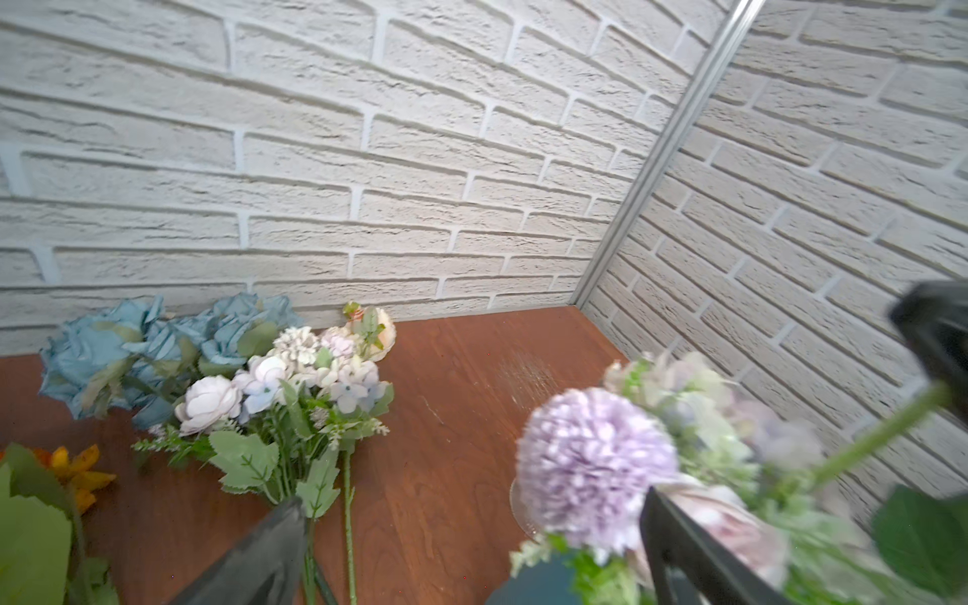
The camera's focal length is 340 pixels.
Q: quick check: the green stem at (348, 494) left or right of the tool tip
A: left
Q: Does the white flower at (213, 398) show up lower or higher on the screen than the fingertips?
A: higher
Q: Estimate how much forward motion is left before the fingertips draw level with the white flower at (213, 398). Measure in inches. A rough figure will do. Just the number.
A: 7
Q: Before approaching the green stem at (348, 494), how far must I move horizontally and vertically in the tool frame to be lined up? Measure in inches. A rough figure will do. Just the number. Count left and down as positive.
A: 5, 9
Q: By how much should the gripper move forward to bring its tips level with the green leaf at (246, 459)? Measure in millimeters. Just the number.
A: 152
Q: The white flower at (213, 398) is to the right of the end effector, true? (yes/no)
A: no
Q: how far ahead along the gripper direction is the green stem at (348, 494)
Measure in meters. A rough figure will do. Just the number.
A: 0.18
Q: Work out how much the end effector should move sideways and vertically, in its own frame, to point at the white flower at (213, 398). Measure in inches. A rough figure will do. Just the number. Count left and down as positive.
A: 9, 4
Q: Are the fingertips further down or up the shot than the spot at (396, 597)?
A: up
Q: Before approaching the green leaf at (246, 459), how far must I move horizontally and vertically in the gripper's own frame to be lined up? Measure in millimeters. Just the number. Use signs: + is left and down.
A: 196, 148
